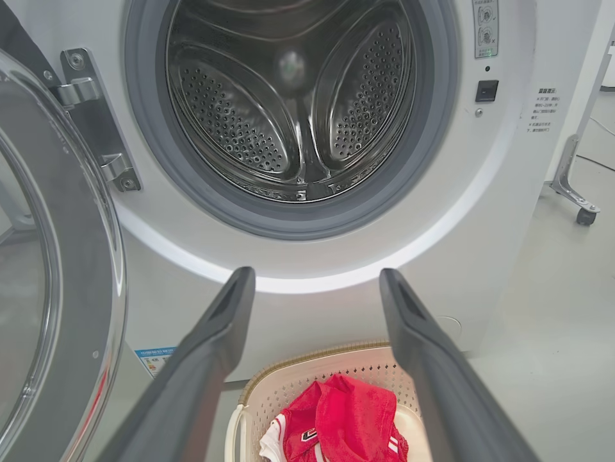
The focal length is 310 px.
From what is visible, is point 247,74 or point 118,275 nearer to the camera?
point 118,275

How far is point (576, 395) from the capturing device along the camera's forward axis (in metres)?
0.474

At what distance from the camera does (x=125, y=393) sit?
548 millimetres

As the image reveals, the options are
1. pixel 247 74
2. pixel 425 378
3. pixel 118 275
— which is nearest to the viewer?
pixel 425 378

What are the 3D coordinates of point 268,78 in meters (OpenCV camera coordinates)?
(-0.075, -0.299, 0.632)

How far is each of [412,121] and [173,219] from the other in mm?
296

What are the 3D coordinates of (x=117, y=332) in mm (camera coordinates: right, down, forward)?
(-121, 65, 200)

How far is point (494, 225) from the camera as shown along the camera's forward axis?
387 mm

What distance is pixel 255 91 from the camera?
64.8 centimetres

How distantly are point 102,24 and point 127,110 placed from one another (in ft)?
0.235

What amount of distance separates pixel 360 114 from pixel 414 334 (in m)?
0.645

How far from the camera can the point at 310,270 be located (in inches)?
16.73

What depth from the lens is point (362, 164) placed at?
1.321 feet

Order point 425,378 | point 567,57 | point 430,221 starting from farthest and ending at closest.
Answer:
point 430,221
point 567,57
point 425,378

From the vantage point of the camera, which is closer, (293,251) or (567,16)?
(567,16)

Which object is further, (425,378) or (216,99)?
(216,99)

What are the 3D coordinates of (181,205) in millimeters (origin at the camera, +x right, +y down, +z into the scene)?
(-144, -29, 370)

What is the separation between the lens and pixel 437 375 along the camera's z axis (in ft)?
0.205

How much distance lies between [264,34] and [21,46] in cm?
42.0

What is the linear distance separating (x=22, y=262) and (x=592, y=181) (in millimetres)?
1608

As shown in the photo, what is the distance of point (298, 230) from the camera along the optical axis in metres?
0.392

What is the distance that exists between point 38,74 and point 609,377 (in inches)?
34.36

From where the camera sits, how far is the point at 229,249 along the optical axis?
0.404 metres
